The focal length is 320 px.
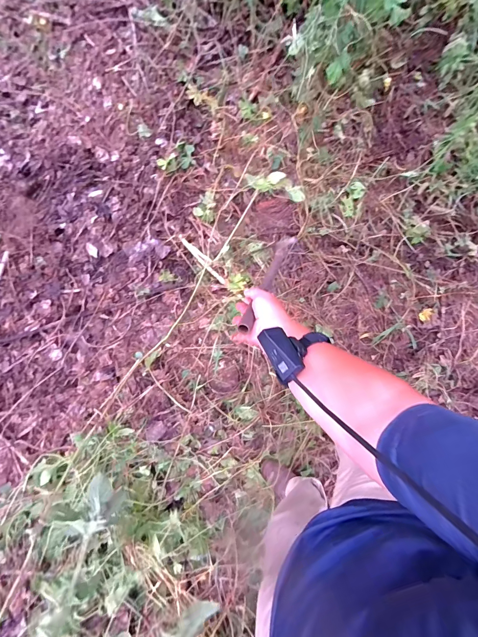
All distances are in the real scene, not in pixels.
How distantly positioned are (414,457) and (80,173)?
1.71 metres

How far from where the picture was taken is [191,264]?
4.394ft

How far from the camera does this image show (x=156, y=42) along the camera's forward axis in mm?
1584

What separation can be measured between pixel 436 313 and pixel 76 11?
2.22 m

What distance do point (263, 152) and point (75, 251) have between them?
0.92 metres

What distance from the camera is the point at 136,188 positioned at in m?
1.45

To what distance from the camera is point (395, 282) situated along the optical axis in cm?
130.6

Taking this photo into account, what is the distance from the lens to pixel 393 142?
1.39 m

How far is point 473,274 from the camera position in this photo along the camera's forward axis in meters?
1.27

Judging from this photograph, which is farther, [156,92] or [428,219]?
[156,92]

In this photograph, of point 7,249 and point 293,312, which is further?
point 7,249

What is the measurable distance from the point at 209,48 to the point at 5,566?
7.407ft

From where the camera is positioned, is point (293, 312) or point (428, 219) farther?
point (428, 219)

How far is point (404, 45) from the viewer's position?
1.41m

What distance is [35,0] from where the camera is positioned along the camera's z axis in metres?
1.60

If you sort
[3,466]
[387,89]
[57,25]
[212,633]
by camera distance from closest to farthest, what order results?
[212,633]
[3,466]
[387,89]
[57,25]

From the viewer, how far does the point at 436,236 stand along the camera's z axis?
130.6 cm

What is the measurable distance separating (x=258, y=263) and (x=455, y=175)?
91.2 cm

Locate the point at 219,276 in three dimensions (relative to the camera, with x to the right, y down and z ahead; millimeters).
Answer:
(-79, -167, 1302)

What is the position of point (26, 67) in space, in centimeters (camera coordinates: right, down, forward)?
(-103.7, -122.9, 158.3)

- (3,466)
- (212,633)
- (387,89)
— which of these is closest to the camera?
(212,633)

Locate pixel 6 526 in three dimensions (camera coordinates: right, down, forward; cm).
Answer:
(-79.1, 71.0, 110.4)

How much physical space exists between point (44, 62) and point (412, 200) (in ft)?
6.09
